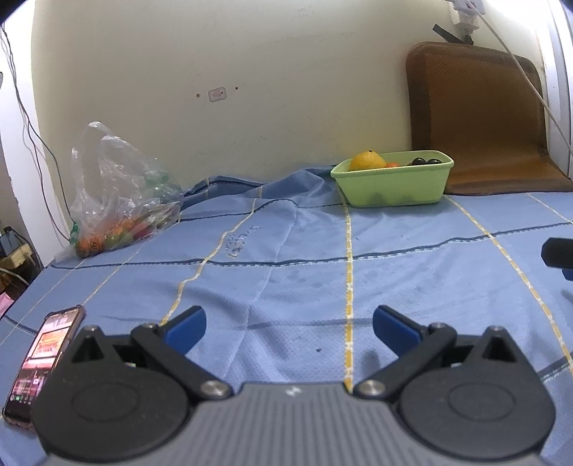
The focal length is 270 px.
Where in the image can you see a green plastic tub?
(394,188)

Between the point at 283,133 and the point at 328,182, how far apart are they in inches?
4.85

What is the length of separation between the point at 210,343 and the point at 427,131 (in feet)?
1.56

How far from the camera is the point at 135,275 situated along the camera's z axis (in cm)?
28.9

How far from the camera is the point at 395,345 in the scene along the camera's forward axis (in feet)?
0.36

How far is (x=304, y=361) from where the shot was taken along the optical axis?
15.2cm

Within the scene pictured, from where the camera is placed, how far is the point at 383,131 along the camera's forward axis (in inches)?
17.28

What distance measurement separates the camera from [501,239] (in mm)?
213

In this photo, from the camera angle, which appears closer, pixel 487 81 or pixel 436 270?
pixel 436 270

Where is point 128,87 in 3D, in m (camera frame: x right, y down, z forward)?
(-0.349, -0.336, 0.408)

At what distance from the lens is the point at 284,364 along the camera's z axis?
0.15m

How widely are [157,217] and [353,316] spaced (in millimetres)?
387

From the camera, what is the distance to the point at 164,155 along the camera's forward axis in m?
0.48

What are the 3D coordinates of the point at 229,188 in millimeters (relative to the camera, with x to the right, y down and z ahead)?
(-126, -113, 503)

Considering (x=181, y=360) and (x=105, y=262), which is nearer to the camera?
(x=181, y=360)

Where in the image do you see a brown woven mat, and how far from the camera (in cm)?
[479, 118], 37.3 cm

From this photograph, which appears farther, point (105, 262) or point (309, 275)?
point (105, 262)

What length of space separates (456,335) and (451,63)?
0.49 m

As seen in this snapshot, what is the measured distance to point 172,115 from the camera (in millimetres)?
445

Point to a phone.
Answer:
[39, 362]
